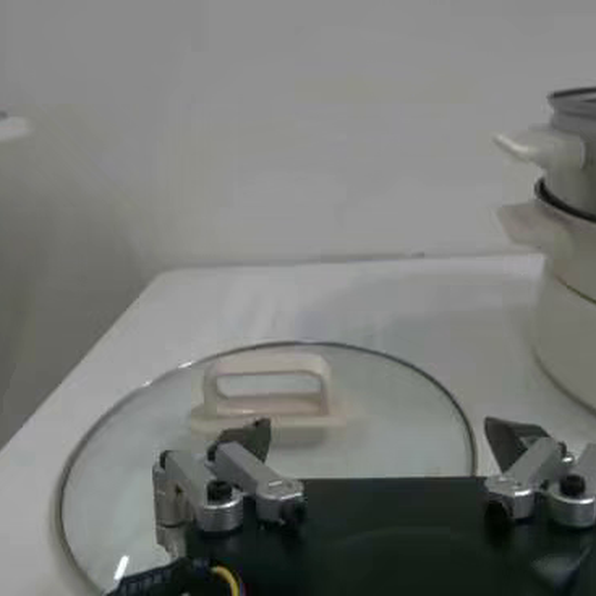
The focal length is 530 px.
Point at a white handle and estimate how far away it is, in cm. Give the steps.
Location: (546, 148)
Opposite edges: (504, 149), (583, 149)
Span in pixels = 583 - 504 = 79 px
True span: about 5.1 cm
Depth = focal length * true span / span in pixels = 530 * 5.1 / 79 = 34.2 cm
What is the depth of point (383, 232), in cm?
71.3
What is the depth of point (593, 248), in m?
0.35
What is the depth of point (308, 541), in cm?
14.4
